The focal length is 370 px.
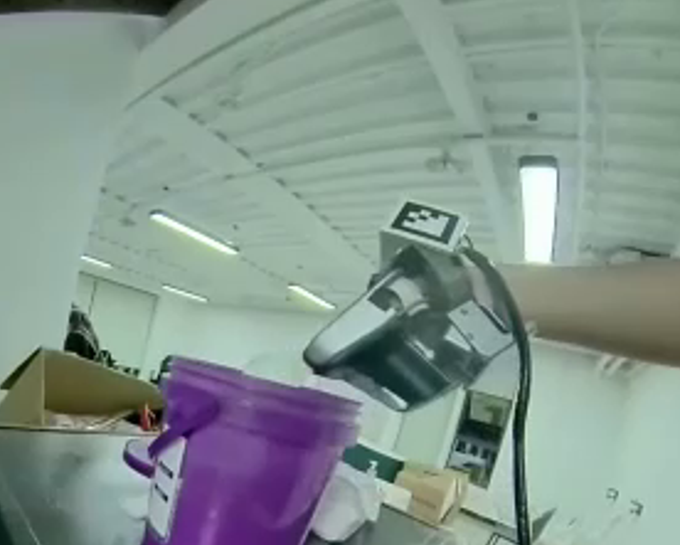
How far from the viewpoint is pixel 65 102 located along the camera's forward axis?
4.087 ft

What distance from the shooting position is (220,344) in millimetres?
5478

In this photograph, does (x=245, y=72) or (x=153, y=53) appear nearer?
(x=153, y=53)

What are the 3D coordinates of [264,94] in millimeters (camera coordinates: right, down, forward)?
(-371, -1060, 2250)

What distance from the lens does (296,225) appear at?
3.856 metres

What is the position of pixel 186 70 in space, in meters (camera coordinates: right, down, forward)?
(-0.656, -1.040, 1.755)

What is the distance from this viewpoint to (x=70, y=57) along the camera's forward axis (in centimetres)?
123.8

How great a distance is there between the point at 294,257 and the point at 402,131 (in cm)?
278.8

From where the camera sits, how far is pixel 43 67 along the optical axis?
1.131 metres

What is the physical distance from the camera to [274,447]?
224 millimetres

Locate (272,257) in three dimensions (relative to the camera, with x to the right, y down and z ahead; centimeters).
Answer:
(-85.7, -20.9, 501.0)

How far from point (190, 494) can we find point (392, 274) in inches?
9.25

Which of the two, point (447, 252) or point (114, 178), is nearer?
point (447, 252)

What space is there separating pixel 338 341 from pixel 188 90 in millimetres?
2394

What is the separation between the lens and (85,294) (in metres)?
4.070

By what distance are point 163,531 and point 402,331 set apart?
0.800 ft

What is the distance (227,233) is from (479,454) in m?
4.865

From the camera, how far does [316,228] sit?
13.162ft

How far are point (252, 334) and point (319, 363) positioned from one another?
5.712 m

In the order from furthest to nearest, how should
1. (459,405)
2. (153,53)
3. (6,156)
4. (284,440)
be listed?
(459,405) > (153,53) > (6,156) > (284,440)

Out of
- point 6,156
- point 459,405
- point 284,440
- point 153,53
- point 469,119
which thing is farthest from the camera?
point 459,405

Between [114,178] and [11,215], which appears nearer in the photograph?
[11,215]

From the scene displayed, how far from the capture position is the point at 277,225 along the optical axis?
13.451 feet
